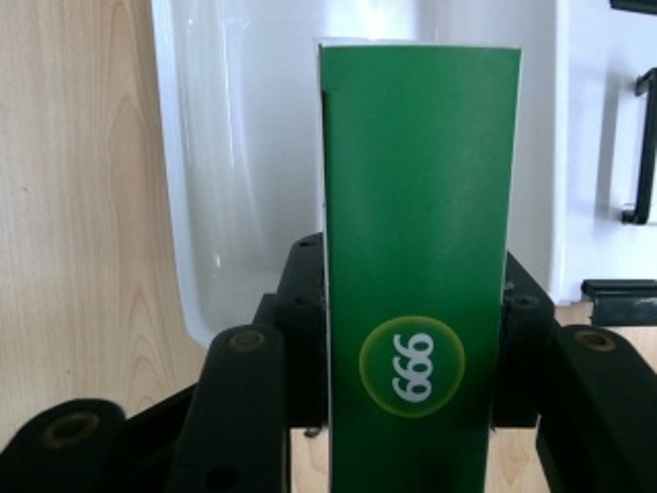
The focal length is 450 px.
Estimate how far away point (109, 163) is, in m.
0.289
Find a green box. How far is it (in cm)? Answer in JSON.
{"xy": [417, 99], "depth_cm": 6.6}
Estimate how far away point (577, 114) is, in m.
0.318
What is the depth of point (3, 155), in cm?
27.7
